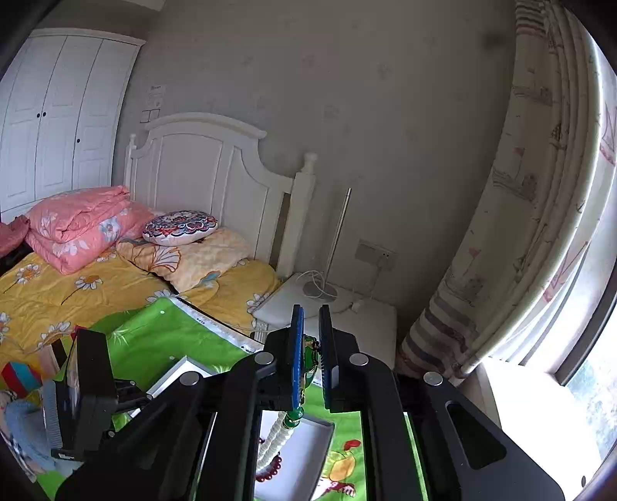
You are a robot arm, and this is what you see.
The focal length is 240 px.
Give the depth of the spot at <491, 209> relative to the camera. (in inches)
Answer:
22.7
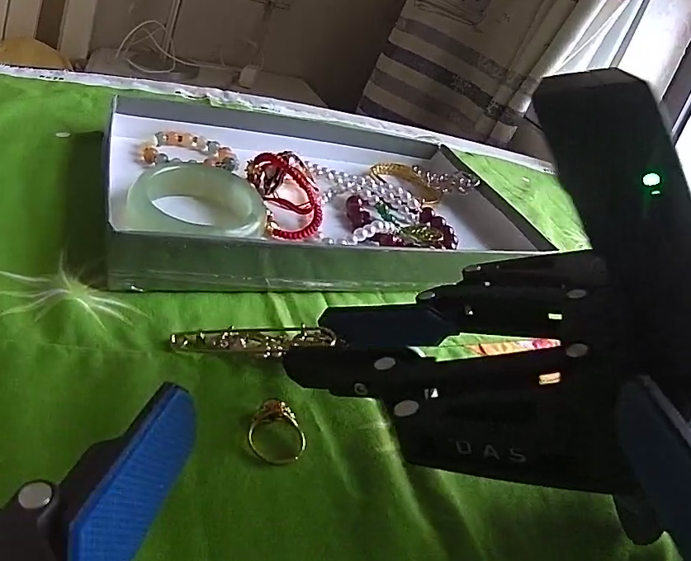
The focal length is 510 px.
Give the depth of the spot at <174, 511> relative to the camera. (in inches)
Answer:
5.8
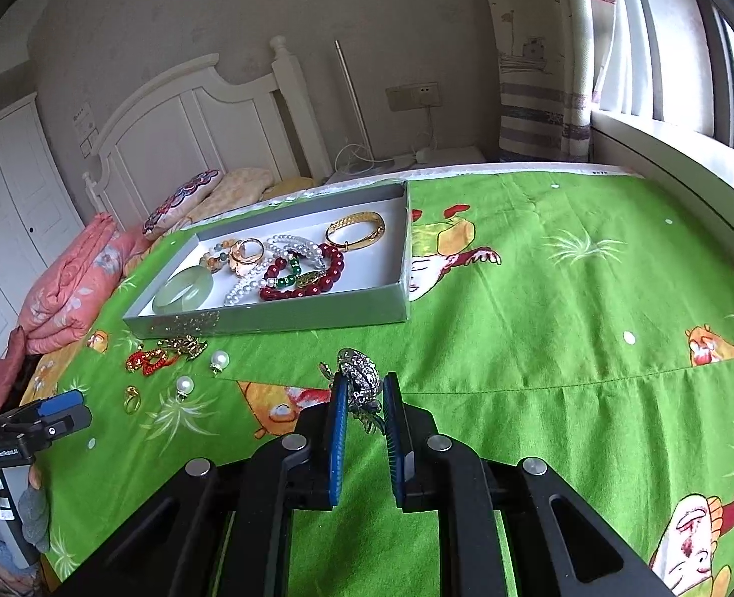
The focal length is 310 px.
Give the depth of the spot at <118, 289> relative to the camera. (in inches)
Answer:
14.9
